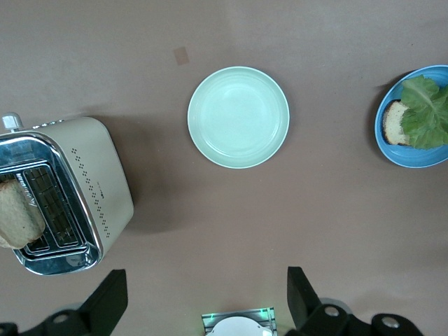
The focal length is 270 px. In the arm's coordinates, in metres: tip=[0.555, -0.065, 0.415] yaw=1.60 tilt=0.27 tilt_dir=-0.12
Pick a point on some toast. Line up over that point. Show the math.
Toast: pixel (17, 212)
Going straight down, the gripper lands at: (228, 131)
Gap right in the image: about -0.328 m
Gap up in the image: about -0.085 m
Image right, in the arm's axes = (cos(yaw), sin(yaw)) = (cos(1.60), sin(1.60)) = (-0.029, 1.000)
Image up, in the arm's axes = (-sin(yaw), cos(yaw)) = (-1.000, -0.029)
Move = gap right * image right + gap up * image up = -0.328 * (-0.029, 1.000) + (-0.085) * (-1.000, -0.029) = (0.095, -0.326) m
Target = tip + move = (0.555, -0.065) + (0.095, -0.326) = (0.650, -0.391) m
Length of the move = sqrt(0.095^2 + (-0.326)^2) = 0.340 m
Already lined up (within 0.02 m)? 0.340 >= 0.02, so no
